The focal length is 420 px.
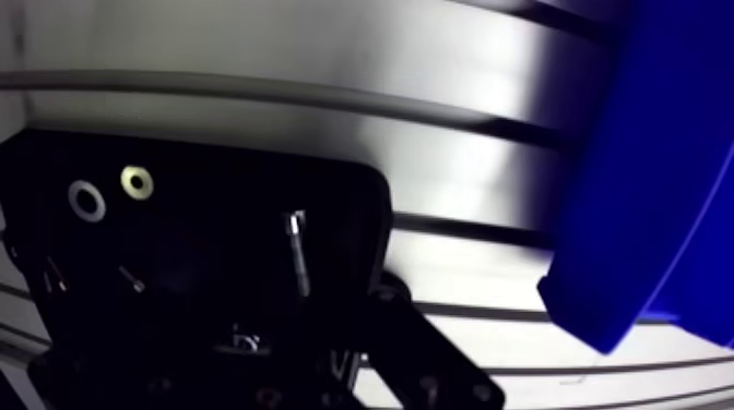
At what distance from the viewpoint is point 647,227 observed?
0.117m

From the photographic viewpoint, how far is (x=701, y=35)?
0.299ft

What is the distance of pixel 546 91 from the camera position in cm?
15.2

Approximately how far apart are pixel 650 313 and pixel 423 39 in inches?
6.64

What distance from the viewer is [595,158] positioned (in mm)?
153

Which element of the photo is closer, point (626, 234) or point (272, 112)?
point (626, 234)

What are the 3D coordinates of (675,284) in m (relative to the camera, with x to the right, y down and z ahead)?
(0.170, 0.037, 0.179)

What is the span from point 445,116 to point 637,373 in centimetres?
25.6

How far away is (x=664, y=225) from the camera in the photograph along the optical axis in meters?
0.108

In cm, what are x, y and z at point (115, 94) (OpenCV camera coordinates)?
(-10.6, -5.3, 15.2)

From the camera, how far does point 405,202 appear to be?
17.9 cm

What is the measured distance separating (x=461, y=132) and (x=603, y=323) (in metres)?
0.093

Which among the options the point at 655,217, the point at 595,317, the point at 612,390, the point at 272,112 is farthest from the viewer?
the point at 612,390

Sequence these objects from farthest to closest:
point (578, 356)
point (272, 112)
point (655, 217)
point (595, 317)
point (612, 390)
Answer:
point (612, 390) → point (578, 356) → point (272, 112) → point (595, 317) → point (655, 217)

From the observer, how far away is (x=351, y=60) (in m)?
0.148

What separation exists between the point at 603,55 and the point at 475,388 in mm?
139

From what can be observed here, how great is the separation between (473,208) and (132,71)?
0.526 ft

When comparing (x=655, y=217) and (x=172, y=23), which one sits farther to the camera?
(x=172, y=23)

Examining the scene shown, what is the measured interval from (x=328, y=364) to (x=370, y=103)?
0.104 metres

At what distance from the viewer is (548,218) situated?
18.2 cm

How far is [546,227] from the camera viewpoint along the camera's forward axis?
18.4 cm

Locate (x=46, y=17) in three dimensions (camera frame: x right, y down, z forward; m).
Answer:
(-0.140, -0.088, 0.130)
